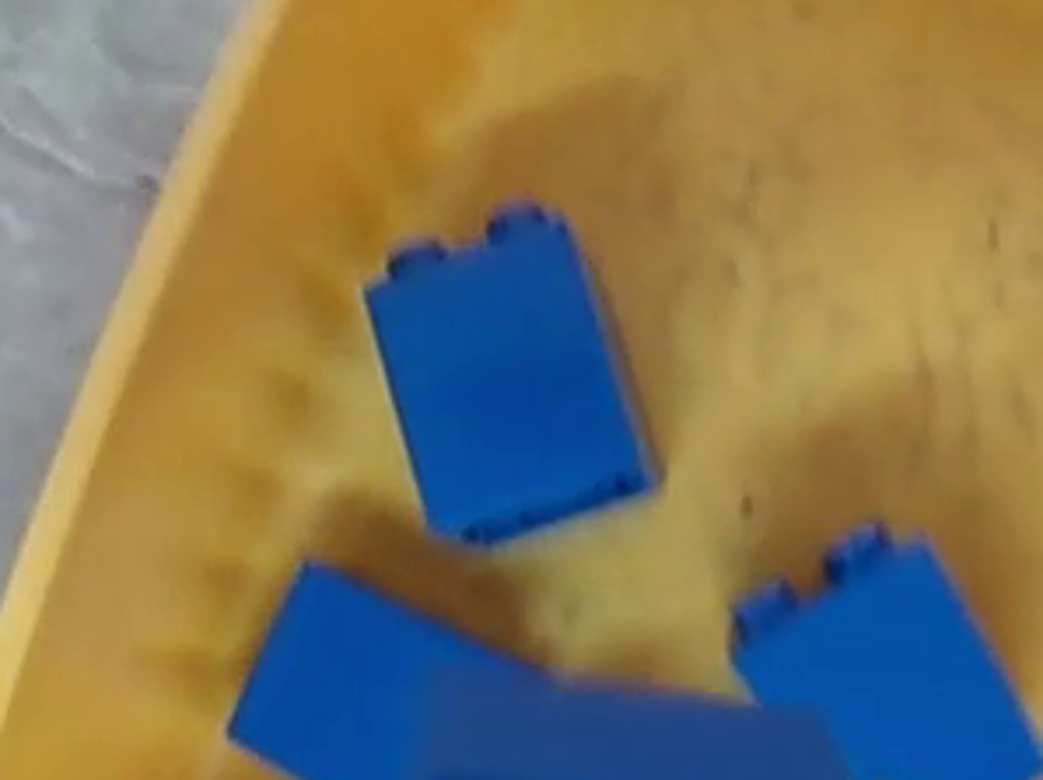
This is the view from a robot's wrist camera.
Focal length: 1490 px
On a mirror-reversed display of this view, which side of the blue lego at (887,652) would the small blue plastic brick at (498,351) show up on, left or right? right
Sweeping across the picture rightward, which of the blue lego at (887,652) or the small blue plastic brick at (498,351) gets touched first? the small blue plastic brick
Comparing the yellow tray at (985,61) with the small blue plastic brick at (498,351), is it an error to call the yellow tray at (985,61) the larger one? no
